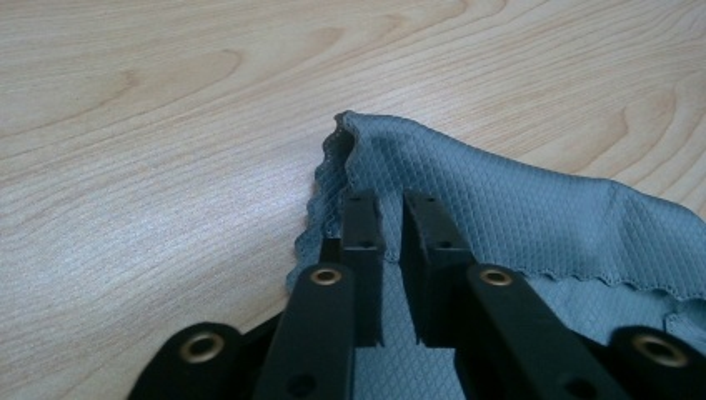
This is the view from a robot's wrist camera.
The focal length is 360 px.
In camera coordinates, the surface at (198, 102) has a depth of 14.3cm.
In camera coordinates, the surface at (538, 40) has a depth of 20.8cm.
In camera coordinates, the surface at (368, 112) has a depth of 16.0cm.
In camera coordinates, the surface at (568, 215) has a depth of 14.7cm.
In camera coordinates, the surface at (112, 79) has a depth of 13.8cm.
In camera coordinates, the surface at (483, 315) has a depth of 6.2cm.
